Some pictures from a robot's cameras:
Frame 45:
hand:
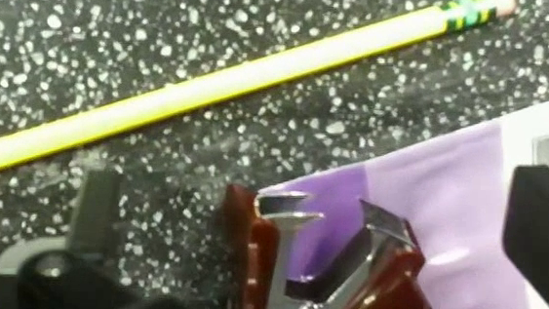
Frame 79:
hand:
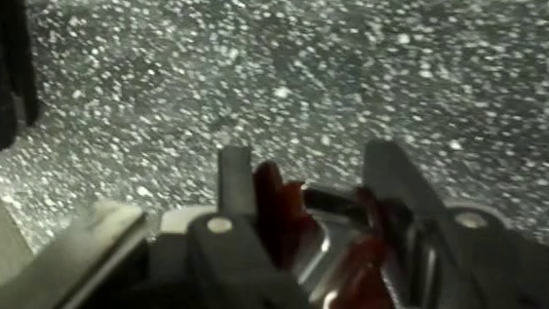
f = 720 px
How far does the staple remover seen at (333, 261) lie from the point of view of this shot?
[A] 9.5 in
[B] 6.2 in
B
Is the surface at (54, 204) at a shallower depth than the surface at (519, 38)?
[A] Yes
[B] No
B
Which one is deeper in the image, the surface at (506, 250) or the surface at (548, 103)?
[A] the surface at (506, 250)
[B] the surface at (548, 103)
B
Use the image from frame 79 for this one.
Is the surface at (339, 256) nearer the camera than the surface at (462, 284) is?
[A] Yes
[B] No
B
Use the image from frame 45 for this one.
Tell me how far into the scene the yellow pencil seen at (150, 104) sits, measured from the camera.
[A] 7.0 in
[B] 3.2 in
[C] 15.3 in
A
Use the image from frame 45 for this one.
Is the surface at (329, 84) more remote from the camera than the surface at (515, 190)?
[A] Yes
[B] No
A
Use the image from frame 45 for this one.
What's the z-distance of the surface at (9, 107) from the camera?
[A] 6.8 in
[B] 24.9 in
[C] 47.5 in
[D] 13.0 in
A
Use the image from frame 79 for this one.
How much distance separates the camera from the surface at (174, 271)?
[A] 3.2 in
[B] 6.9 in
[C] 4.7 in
C
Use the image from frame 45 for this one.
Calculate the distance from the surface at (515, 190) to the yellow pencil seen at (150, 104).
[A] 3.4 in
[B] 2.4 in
A
